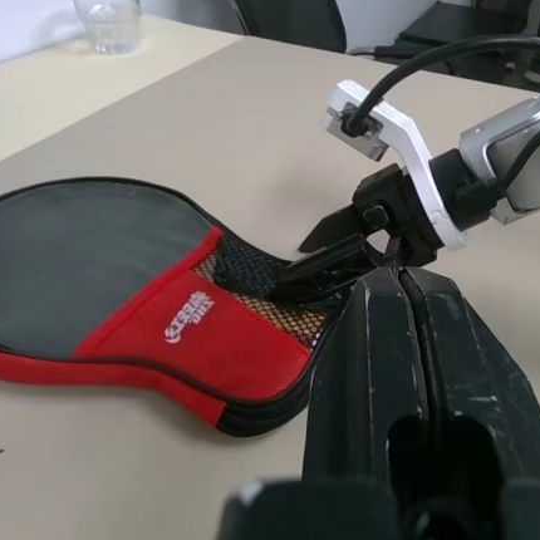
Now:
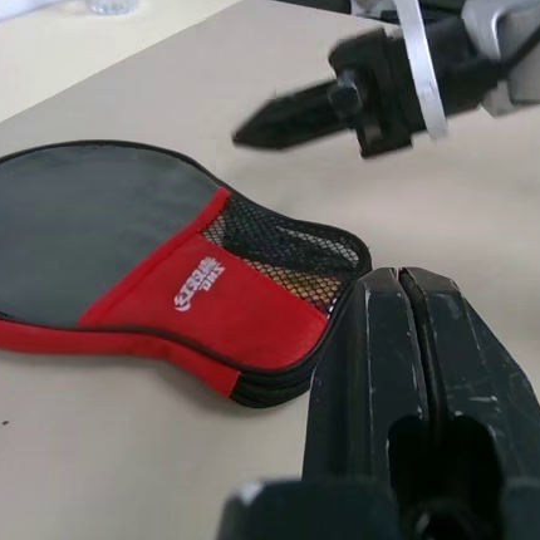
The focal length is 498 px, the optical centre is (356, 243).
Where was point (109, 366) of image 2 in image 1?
[102, 396]
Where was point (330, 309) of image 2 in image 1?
[314, 342]
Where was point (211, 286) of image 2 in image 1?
[200, 320]
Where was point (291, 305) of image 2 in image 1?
[277, 338]
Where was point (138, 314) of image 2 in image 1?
[130, 347]
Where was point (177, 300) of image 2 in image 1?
[168, 332]
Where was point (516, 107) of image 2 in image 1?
moved
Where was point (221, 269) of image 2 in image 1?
[210, 303]
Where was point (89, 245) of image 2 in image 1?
[86, 279]
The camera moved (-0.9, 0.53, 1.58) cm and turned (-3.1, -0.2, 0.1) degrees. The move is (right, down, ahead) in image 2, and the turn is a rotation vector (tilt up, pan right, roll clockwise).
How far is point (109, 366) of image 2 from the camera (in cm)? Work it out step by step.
Match in image 1: (102, 396)
Lens distortion: small
With the camera's turn undone = (102, 396) rotated by (3.1, 0.2, -0.1) degrees = (108, 367)
Shift in x = 108 - 109 = -1 px, too small to triangulate
Estimated depth ~ 25.3 cm
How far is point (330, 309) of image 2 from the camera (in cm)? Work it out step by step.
Match in image 1: (314, 342)
Lens distortion: small
With the camera's turn undone = (314, 342) rotated by (3.1, 0.2, -0.1) degrees = (316, 314)
Shift in x = 316 - 330 = -14 px
Pixels from centre = 316 - 356 = -40 px
Depth = (focal length * move right - pixels from centre * move ahead) / shift = (498 * (-0.9) - (-40) * 1.58) / (-14) = (-448.2 - (-63.2)) / (-14) = -385 / (-14) = 27.5 cm
